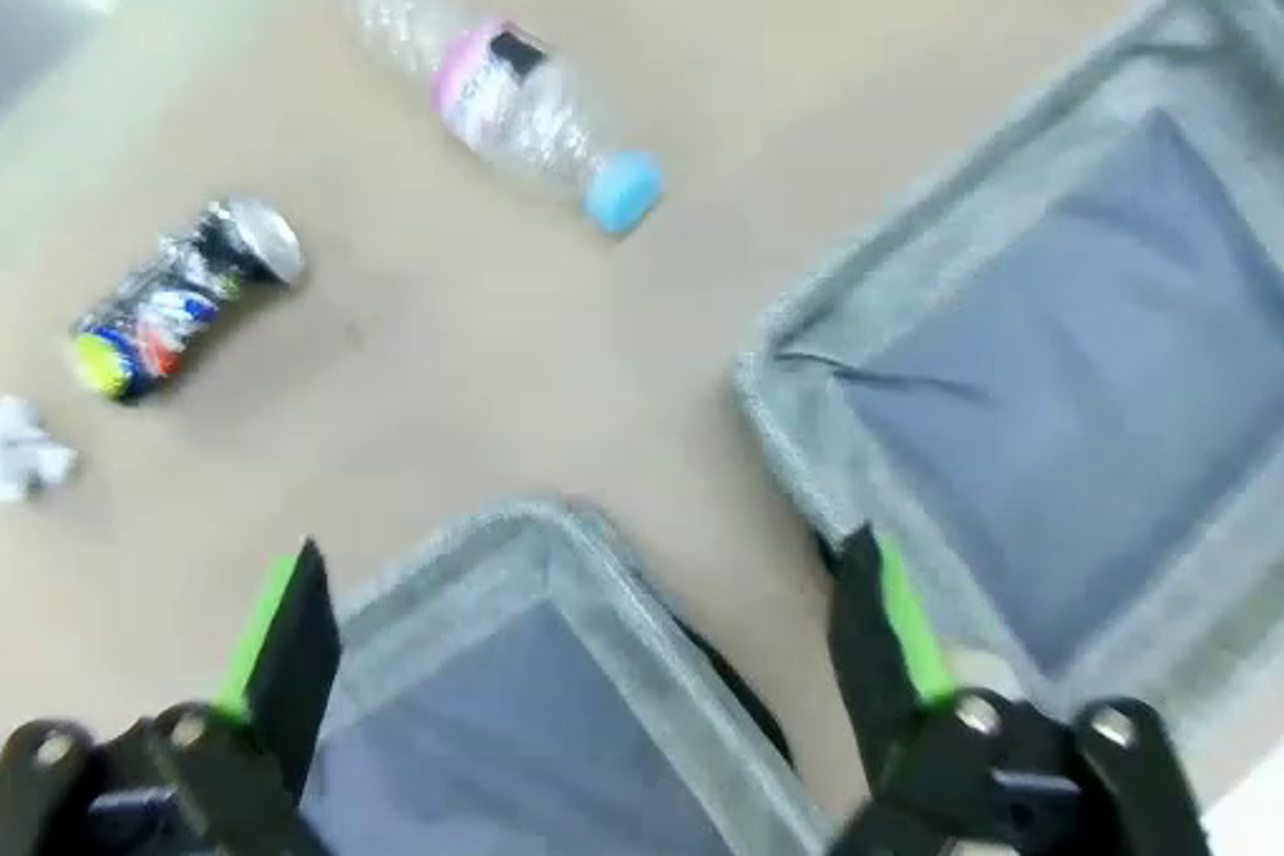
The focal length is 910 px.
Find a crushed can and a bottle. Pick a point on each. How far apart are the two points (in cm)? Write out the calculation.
Crushed can: at (132, 338), depth ≈ 39.0 cm
Bottle: at (512, 104), depth ≈ 36.0 cm
Offset in the image plane ≈ 19.8 cm
Depth offset = 39.0 - 36.0 = 3.0 cm
Total distance = √(offset in the image plane² + depth offset²) = √(19.8² + 3.0²) = 20.0 cm
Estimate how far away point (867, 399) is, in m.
0.35
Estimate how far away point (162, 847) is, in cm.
8.8
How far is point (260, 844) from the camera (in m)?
0.08
